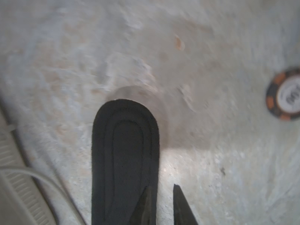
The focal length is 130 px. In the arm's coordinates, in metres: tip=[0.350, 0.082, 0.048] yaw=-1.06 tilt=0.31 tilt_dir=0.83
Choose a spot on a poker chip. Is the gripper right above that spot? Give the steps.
Poker chip: pixel (294, 93)
Spot straight below the gripper: (166, 165)
Offset right in the image ≈ 0.107 m
Offset up in the image ≈ 0.068 m
Image right, in the arm's axes = (cos(yaw), sin(yaw)) = (cos(-1.06), sin(-1.06)) = (0.489, -0.872)
Image up, in the arm's axes = (-sin(yaw), cos(yaw)) = (0.872, 0.489)
Move = offset right × image right + offset up × image up = 0.107 × (0.489, -0.872) + 0.068 × (0.872, 0.489) = (0.112, -0.060) m
Target = tip + move = (0.350, 0.082) + (0.112, -0.060) = (0.462, 0.022) m
Distance to move = √(0.112² + (-0.060)²) = 0.127 m
Lined up (within 0.02 m)? 0.127 ≥ 0.02, so no
